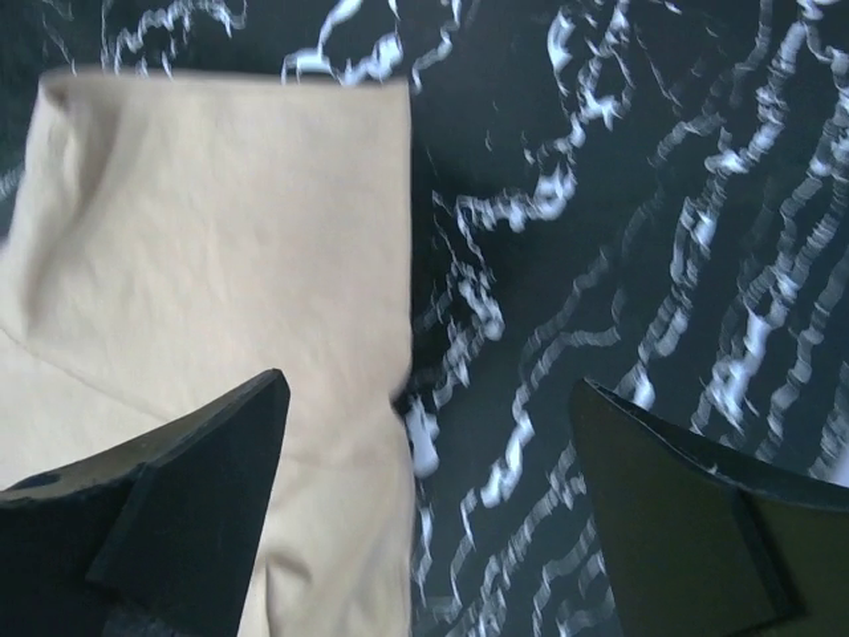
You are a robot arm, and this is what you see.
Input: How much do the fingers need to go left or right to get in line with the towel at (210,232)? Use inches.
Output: Left by 3.9 inches.
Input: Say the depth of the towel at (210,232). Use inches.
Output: Around 9.5 inches.
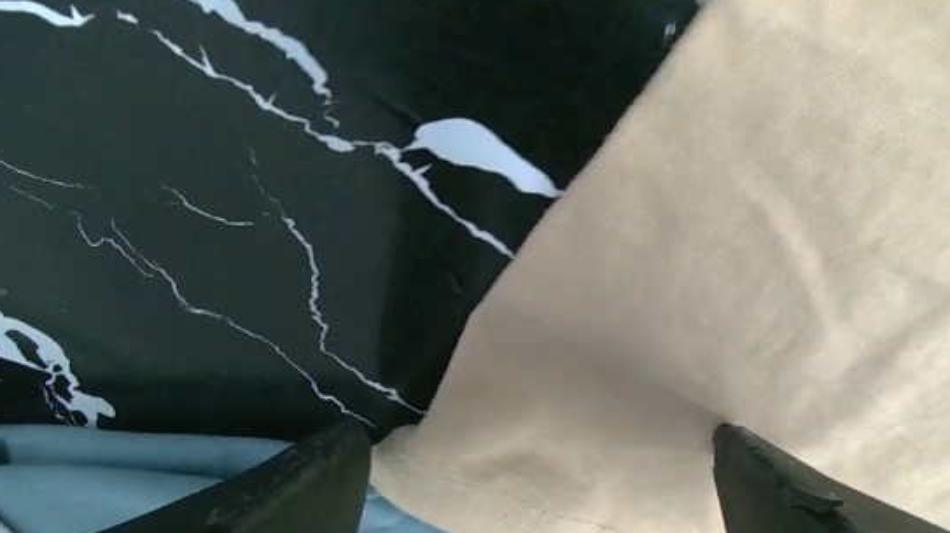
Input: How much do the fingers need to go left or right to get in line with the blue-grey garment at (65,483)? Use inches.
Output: Left by 4.5 inches.
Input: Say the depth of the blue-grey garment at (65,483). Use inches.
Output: Around 6.3 inches.
